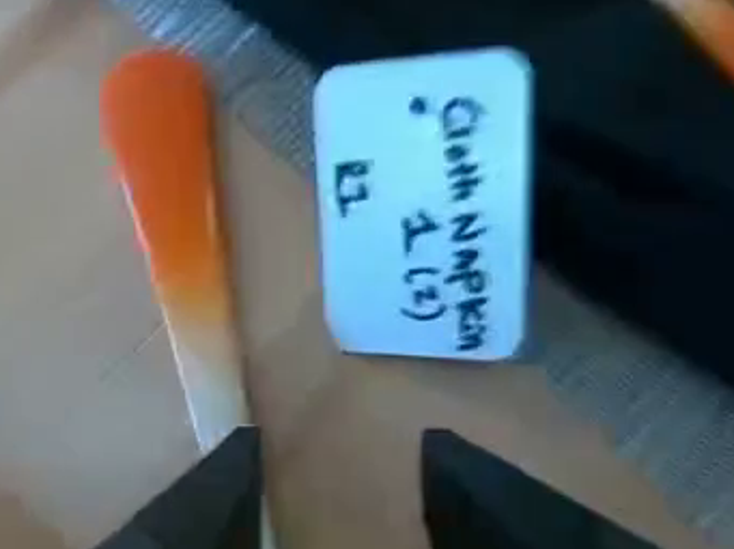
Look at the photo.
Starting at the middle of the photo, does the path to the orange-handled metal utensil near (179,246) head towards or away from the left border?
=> Towards
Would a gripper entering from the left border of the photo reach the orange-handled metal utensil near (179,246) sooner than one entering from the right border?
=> Yes
